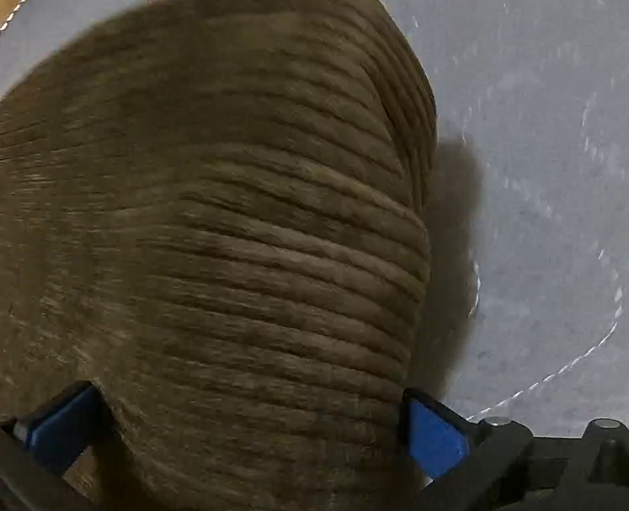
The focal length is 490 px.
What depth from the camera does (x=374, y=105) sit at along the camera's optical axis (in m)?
0.131

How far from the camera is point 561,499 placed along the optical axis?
0.062 meters

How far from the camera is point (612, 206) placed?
0.605 ft

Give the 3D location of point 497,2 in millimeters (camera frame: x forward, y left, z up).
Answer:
(261, -114, 152)

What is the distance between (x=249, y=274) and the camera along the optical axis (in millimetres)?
116

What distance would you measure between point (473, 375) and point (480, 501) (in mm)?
124

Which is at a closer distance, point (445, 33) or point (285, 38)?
point (285, 38)

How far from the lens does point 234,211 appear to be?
12.0 cm

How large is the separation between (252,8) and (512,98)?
5.88 inches

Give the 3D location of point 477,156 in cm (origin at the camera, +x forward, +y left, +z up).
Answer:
(22.8, -7.9, 4.7)

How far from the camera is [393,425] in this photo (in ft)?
0.404

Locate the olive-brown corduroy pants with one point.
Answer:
[200, 201]

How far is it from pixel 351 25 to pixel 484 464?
0.116m

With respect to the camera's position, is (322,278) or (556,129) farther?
(556,129)

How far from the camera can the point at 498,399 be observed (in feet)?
0.584

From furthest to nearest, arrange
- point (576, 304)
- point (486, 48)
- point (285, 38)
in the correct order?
point (486, 48), point (576, 304), point (285, 38)

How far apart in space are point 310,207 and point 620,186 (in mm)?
150

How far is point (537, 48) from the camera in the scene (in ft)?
0.768
